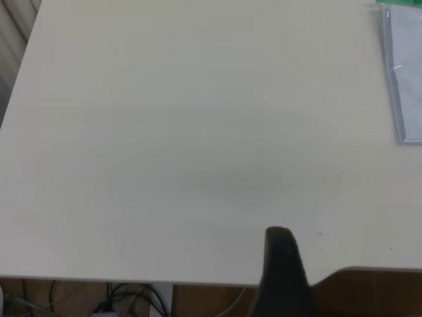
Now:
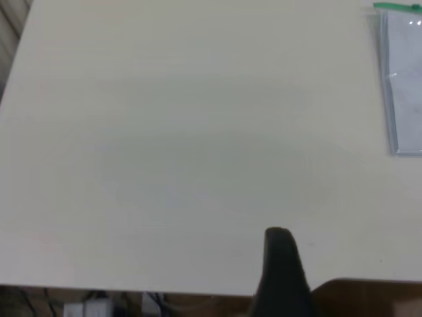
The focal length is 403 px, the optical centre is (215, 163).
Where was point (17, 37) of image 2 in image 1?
[24, 44]
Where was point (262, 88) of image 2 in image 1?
[266, 81]
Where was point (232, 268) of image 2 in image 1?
[237, 258]
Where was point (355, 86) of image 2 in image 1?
[360, 78]
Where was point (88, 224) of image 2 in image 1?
[90, 215]
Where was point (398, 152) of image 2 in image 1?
[406, 141]
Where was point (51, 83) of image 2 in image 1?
[56, 80]
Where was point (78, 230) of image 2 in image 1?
[80, 221]
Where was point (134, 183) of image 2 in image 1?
[137, 175]
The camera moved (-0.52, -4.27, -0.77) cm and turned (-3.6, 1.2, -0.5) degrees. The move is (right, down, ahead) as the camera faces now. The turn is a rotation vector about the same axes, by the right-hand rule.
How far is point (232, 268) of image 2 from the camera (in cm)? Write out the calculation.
Match in image 1: (237, 258)
Lens distortion: small
With the camera's turn undone = (237, 258) rotated by (3.6, -1.2, 0.5) degrees = (228, 232)
Disparity in y = 232 − 268 = -36 px
Pixels from centre = 232 − 163 = 69 px
Depth = (focal length × move down − pixels from centre × move ahead) / disparity = (403 × (-4.27) − 69 × (-0.77)) / (-36) = (-1720.81 − (-53.13)) / (-36) = -1667.68 / (-36) = 46.3 cm
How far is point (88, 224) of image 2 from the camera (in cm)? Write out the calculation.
Match in image 1: (90, 215)
Lens distortion: small
With the camera's turn undone = (90, 215) rotated by (3.6, -1.2, 0.5) degrees = (81, 189)
Disparity in y = 189 − 224 = -35 px
Pixels from centre = 189 − 163 = 26 px
Depth = (focal length × move down − pixels from centre × move ahead) / disparity = (403 × (-4.27) − 26 × (-0.77)) / (-35) = (-1720.81 − (-20.02)) / (-35) = -1700.79 / (-35) = 48.6 cm
